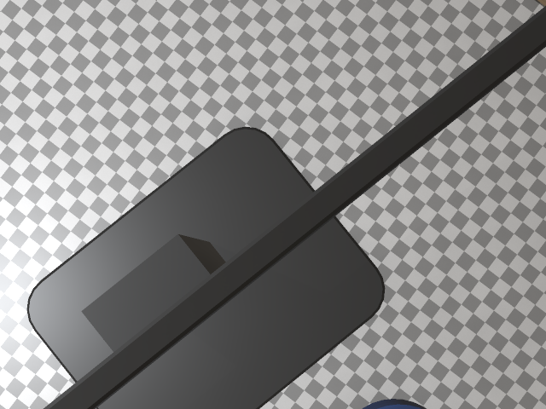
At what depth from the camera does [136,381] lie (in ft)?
2.32

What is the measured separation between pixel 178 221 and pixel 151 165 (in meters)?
0.05

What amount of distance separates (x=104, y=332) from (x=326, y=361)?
1.005 feet

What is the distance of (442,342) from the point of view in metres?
0.72

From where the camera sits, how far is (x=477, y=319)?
0.72m

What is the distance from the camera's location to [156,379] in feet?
2.32

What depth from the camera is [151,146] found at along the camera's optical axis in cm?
72.7

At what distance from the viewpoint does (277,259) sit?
25.5 centimetres

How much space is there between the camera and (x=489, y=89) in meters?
0.26

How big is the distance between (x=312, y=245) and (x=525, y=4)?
0.24 meters

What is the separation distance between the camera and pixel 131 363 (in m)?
0.25

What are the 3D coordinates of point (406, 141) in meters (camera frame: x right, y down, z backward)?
(0.034, -0.016, -0.256)

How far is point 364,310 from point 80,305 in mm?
203

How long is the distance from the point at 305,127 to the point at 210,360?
18.3 centimetres

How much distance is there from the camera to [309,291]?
71.3cm

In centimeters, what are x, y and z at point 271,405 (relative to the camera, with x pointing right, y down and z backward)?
(-0.1, 14.5, -71.8)

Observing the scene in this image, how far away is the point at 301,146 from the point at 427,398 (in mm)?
205

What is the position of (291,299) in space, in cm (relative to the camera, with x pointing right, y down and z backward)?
(1.3, 6.8, -71.2)
